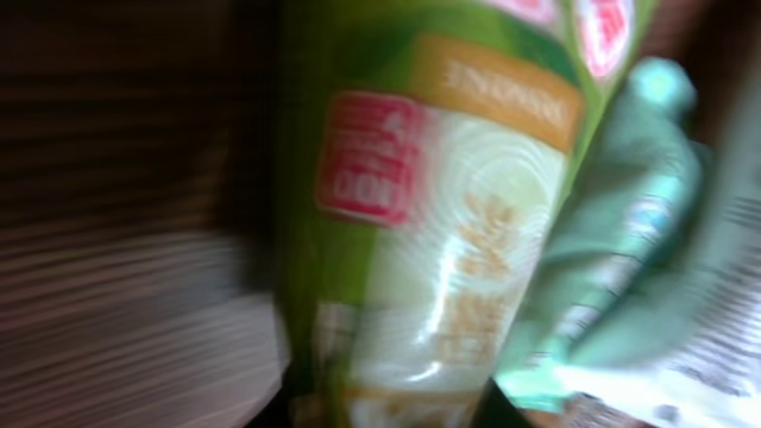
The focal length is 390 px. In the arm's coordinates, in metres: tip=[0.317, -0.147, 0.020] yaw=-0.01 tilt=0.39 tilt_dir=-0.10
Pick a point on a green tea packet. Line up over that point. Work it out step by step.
Green tea packet: at (447, 93)
Going straight down, the gripper lands at: (342, 280)
Offset right in the image ≈ 0.006 m
Offset up in the image ≈ 0.064 m
Image right, in the arm's axes = (cos(yaw), sin(yaw)) = (cos(-0.01), sin(-0.01)) = (1.000, -0.010)
Image up, in the arm's axes = (-sin(yaw), cos(yaw)) = (0.010, 1.000)
Move = offset right × image right + offset up × image up = 0.006 × (1.000, -0.010) + 0.064 × (0.010, 1.000) = (0.007, 0.064) m
Target = tip + move = (0.317, -0.147) + (0.007, 0.064) = (0.324, -0.083) m
Length of the move = √(0.007² + 0.064²) = 0.064 m
Lined up before the move (within 0.02 m)? 0.064 ≥ 0.02, so no
